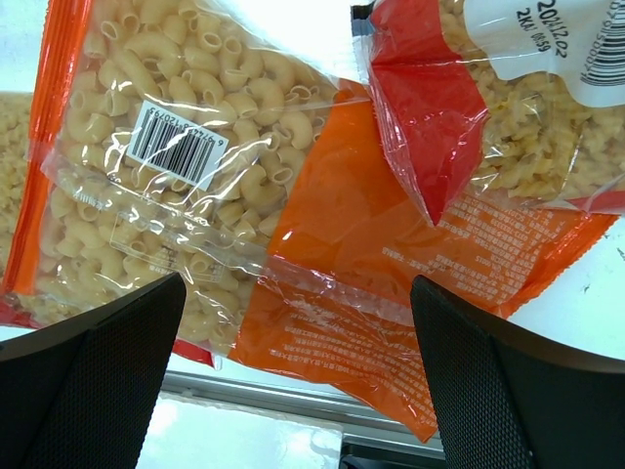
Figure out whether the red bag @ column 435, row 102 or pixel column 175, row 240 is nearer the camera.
The red bag @ column 435, row 102.

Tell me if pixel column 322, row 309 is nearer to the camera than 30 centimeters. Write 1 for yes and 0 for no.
1

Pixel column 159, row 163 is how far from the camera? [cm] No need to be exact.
Approx. 16 centimeters.

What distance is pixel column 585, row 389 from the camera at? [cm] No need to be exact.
Approx. 5 centimeters.

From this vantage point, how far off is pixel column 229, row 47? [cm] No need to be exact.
Approx. 17 centimeters.

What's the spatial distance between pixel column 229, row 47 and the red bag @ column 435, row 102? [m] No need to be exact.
Approx. 0.09 meters.

